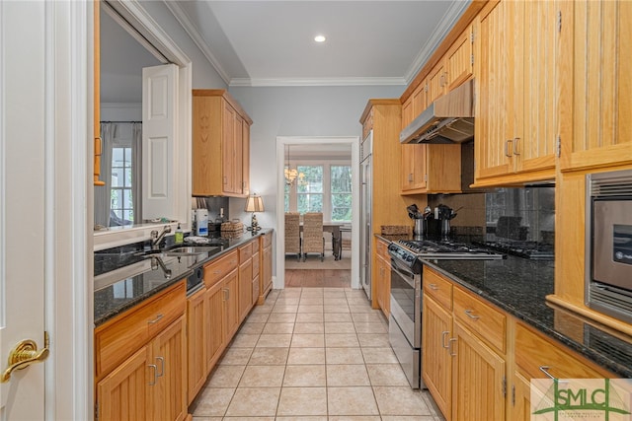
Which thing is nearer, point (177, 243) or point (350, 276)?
point (177, 243)

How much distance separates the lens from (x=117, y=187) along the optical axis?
500cm

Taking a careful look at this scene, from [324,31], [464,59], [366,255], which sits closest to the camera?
[464,59]

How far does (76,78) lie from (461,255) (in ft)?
6.84

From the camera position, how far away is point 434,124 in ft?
7.75

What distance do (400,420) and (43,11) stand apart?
2.28m

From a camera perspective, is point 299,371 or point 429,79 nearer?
point 299,371

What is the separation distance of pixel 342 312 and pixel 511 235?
204 centimetres

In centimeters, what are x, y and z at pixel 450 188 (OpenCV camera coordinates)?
(126, -20, 308)

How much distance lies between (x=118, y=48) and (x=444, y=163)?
3.61 m

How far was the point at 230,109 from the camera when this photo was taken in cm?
370

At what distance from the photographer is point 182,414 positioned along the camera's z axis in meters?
1.69

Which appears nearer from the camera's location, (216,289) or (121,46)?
(216,289)

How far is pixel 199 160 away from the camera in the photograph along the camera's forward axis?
11.2ft

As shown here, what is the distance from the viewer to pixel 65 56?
820 millimetres

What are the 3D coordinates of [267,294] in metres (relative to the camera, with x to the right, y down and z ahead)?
(-0.65, 1.11, 4.35)

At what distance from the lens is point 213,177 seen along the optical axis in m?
3.41

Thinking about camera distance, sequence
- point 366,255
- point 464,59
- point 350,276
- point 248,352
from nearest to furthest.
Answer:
point 464,59
point 248,352
point 366,255
point 350,276

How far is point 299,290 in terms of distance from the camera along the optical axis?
4.68 m

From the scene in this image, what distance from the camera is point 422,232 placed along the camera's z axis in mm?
3525

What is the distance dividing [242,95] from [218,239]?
2492 millimetres

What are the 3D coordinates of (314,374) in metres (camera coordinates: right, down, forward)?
(-0.01, 1.18, 2.36)

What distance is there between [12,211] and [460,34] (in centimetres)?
257
